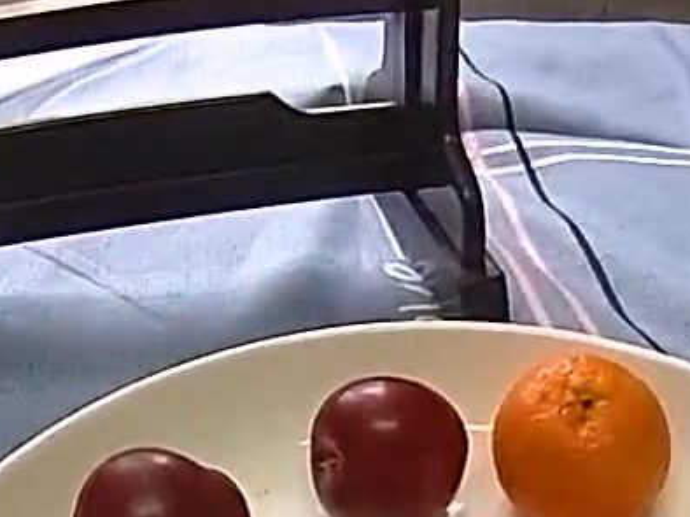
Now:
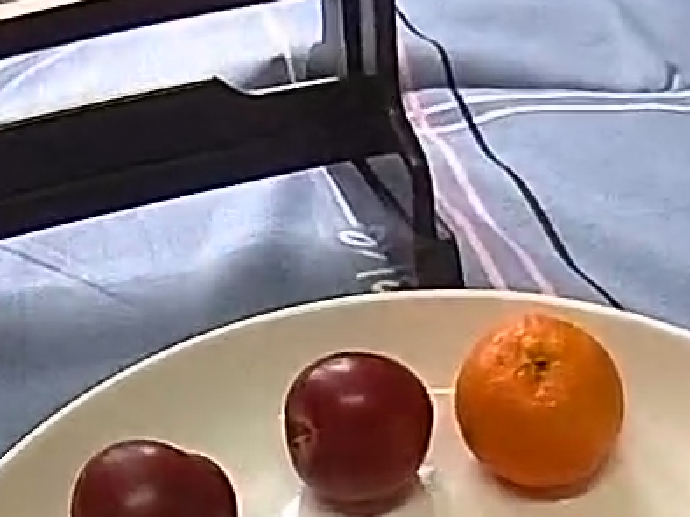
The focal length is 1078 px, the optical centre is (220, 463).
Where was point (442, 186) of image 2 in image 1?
[494, 225]
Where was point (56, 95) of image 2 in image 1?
[103, 95]
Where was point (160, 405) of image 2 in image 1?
[178, 415]
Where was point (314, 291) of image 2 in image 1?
[353, 318]
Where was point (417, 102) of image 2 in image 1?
[475, 141]
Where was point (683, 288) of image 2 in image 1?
out of view
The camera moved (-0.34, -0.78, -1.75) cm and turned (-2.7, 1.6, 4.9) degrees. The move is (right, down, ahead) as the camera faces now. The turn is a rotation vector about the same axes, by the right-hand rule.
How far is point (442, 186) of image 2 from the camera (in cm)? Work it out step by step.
In image 1: (494, 225)
Lens distortion: too large to triangulate
Depth ≈ 41.8 cm
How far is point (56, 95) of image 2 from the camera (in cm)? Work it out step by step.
In image 1: (103, 95)
Lens distortion: too large to triangulate
Depth ≈ 49.9 cm
